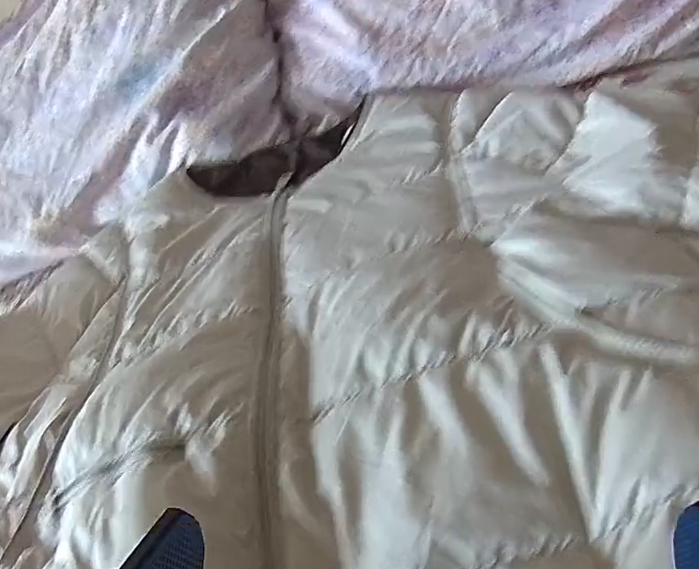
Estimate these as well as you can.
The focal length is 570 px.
How far is pixel column 3, row 450 from where the picture was taken, in centimetres? Answer: 37.9 centimeters.
Based on this photo, what's the distance between pixel column 250, row 227 and pixel column 224, row 514, in centimetres? Answer: 27.1 centimeters.
How far from the camera would you say pixel column 51, row 342 is, in centimetres? Answer: 46.9 centimeters.
Distance of pixel column 224, row 514 from the lens, in centimetres? Answer: 25.5 centimeters.
Depth reading at pixel column 250, row 227, in centimetres? Answer: 47.5 centimeters.
